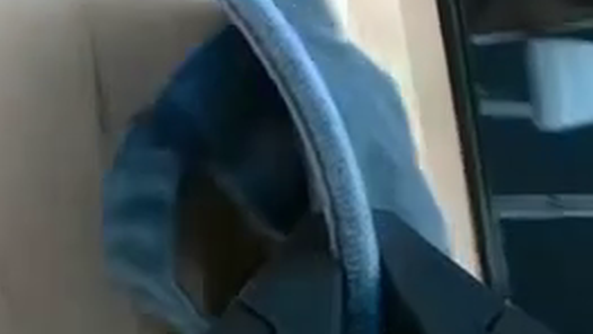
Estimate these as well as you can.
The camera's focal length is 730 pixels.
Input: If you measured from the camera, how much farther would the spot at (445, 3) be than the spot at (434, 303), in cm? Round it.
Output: 30 cm
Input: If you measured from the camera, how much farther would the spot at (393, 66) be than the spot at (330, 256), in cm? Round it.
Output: 24 cm
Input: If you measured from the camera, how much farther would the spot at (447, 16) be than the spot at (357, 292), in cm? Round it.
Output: 30 cm
